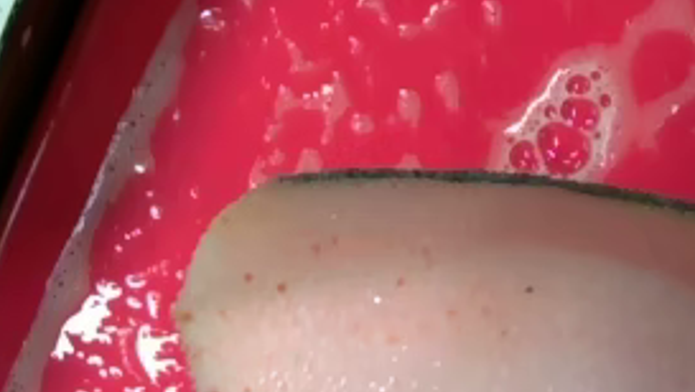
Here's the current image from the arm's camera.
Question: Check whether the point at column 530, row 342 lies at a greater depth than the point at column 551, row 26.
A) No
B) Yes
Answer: A)

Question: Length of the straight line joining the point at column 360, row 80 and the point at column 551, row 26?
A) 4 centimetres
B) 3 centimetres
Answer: A)

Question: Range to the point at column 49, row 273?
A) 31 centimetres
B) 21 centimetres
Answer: B)

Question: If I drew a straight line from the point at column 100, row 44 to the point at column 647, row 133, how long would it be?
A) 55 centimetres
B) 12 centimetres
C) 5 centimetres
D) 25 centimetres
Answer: B)

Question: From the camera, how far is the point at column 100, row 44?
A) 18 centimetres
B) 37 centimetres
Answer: A)

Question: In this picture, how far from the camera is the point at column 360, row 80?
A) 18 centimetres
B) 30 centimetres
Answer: A)

